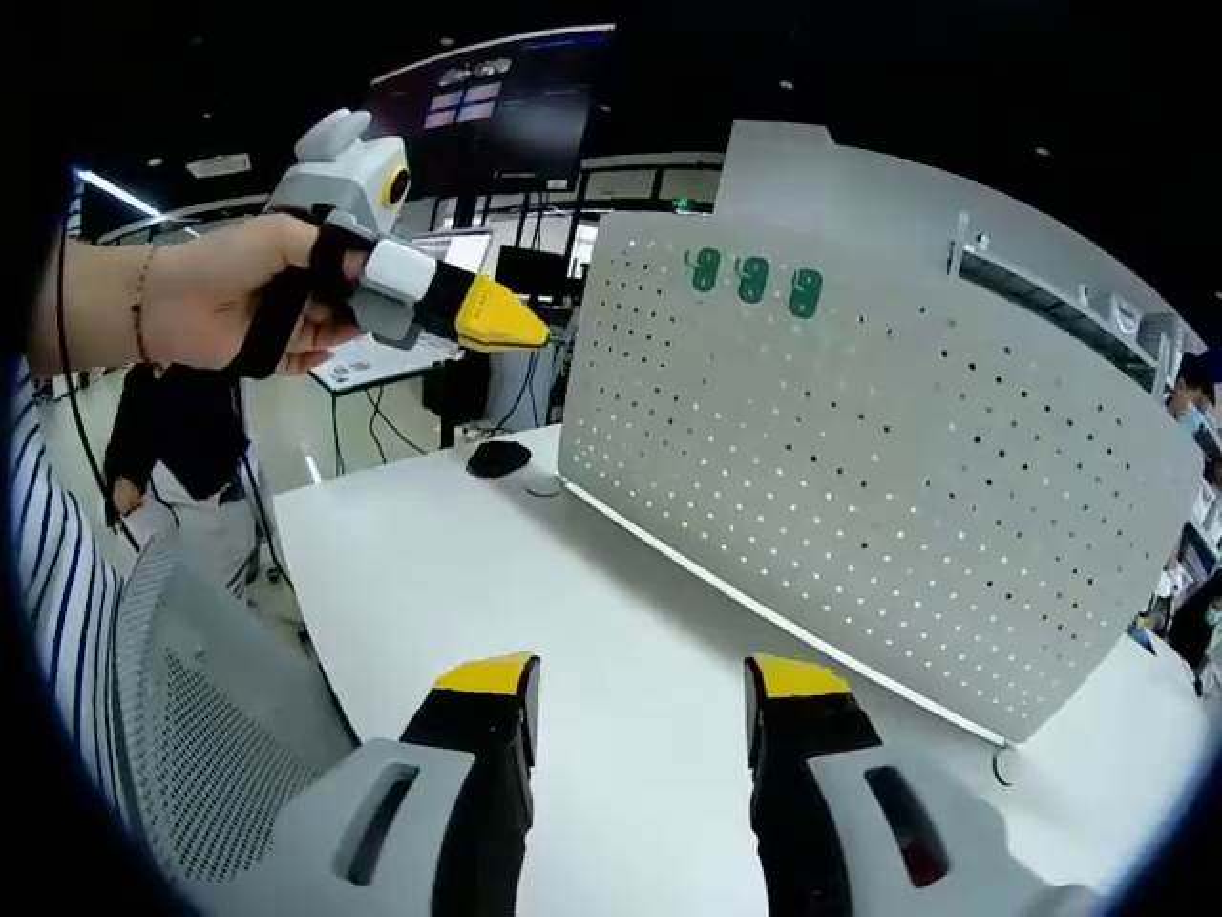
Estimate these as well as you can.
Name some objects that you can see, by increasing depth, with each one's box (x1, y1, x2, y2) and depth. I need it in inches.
1. black computer mouse: [466, 441, 531, 478], 22.1 in
2. white table: [309, 334, 460, 476], 22.7 in
3. black computer monitor: [496, 246, 573, 296], 102.1 in

